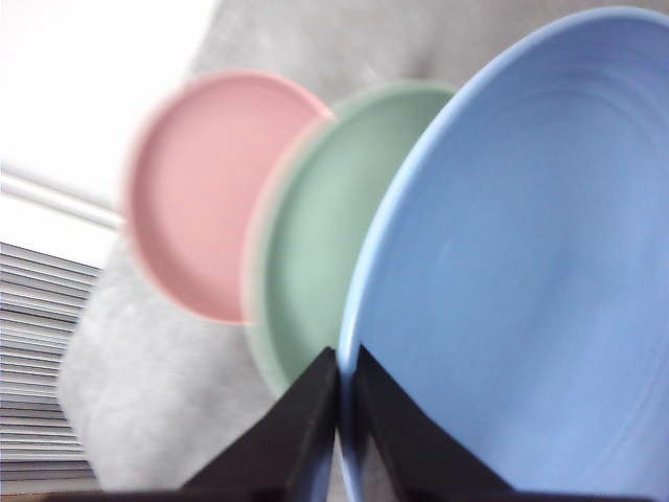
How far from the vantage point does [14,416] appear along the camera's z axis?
4.603ft

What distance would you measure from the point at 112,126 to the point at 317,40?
3.348 ft

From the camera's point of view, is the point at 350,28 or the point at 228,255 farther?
the point at 350,28

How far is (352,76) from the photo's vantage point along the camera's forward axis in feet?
1.679

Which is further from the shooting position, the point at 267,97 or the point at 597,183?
the point at 267,97

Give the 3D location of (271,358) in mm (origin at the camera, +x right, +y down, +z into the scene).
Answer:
(-35, 53, 232)

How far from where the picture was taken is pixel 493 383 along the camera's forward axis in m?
0.166

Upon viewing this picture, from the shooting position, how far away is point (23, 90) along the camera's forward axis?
3.951 ft

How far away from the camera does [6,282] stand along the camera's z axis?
130.0cm

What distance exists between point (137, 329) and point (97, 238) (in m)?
0.906

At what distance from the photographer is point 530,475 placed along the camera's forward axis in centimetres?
16.5

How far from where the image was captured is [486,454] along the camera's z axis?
0.542ft

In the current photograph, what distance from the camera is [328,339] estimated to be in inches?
10.10

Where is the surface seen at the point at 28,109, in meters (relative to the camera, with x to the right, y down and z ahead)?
(-0.813, -0.363, 1.222)

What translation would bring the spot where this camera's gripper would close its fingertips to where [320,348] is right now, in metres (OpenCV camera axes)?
(-0.013, 0.024, 0.130)

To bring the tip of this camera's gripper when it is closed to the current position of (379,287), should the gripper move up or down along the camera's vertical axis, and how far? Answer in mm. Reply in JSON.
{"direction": "up", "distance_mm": 19}

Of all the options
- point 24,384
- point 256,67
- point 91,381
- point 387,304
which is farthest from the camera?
point 24,384

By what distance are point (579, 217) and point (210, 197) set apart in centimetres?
28.4

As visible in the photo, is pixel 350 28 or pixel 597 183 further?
pixel 350 28

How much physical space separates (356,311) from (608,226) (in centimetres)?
11.7

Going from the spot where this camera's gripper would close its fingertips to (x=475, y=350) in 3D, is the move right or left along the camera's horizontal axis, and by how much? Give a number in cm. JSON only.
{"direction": "right", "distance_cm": 4.4}

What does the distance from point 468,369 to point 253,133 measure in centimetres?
27.9

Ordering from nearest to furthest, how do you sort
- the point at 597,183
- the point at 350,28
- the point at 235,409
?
the point at 597,183, the point at 235,409, the point at 350,28

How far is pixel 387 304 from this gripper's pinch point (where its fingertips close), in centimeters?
2.2

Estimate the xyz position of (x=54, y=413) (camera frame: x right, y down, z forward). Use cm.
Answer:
(-90.4, 51.6, 148.5)

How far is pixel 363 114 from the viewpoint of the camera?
0.734ft

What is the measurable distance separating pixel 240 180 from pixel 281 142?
0.046 m
